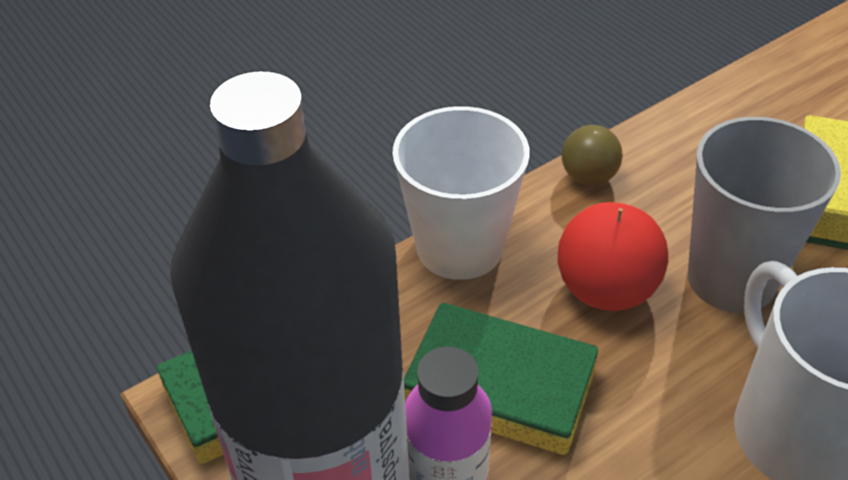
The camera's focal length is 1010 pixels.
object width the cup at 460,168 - 78 mm
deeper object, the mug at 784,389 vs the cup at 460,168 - the cup
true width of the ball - 43 mm
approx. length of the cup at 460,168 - 113 mm
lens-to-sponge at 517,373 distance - 609 mm
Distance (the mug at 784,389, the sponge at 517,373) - 153 mm
